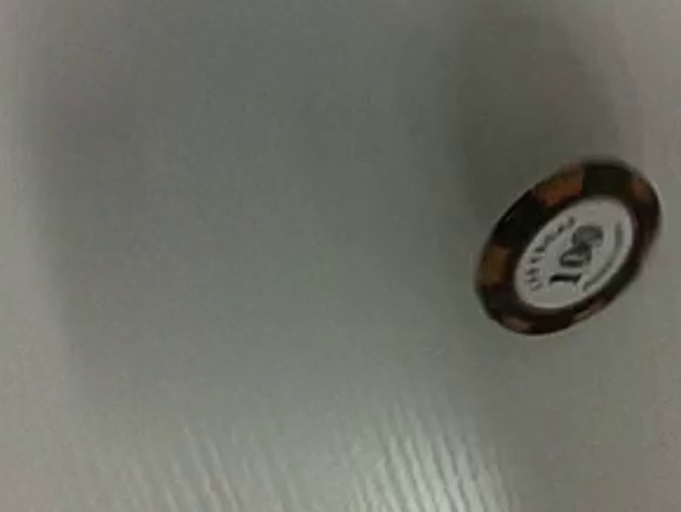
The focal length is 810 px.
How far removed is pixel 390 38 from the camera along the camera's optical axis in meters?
0.159

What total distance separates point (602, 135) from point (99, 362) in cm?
11.9

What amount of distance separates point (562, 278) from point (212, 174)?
0.076 metres

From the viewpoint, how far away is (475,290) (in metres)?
0.165

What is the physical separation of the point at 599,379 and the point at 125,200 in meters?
0.108

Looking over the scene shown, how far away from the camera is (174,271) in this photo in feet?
0.557

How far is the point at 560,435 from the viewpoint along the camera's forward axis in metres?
0.168

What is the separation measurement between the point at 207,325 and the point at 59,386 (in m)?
0.039

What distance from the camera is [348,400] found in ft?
0.560

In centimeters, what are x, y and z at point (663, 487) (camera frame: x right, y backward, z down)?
(7.2, -16.8, 5.3)

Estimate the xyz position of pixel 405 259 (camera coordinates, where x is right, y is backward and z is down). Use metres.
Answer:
(0.013, -0.165, 0.001)

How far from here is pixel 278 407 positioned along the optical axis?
0.172m

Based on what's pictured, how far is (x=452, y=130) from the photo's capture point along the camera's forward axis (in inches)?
6.31

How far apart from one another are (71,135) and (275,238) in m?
0.050

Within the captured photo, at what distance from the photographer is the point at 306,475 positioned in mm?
174

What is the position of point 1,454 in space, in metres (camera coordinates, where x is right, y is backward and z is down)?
(-0.082, -0.181, 0.048)

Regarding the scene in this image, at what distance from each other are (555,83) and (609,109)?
12 millimetres

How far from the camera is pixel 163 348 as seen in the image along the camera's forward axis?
0.173 metres
